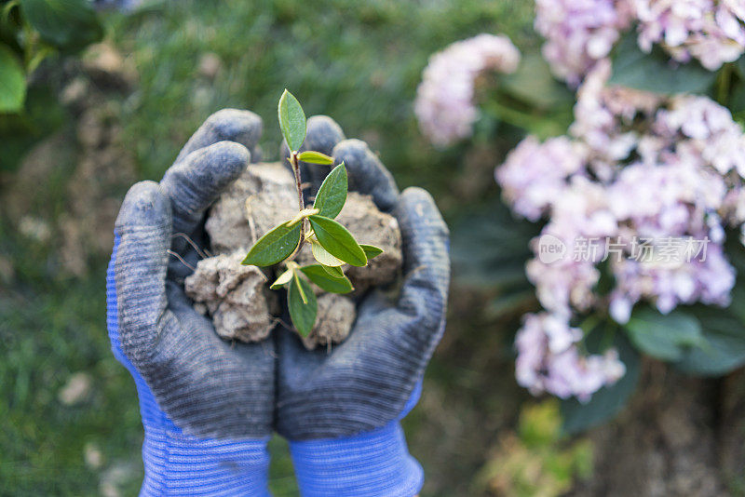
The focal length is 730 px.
Which is the closer of the two, the young plant or the green leaf at (x=656, y=71)?
the young plant
Tell me if the clump of soil at (x=247, y=282) would slide into a 30 centimetres opening without touching the sides. (Y/N)
Y
what is distance of the plant stem at (x=299, y=202) to the camera
Answer in centimetres.
36.8 centimetres
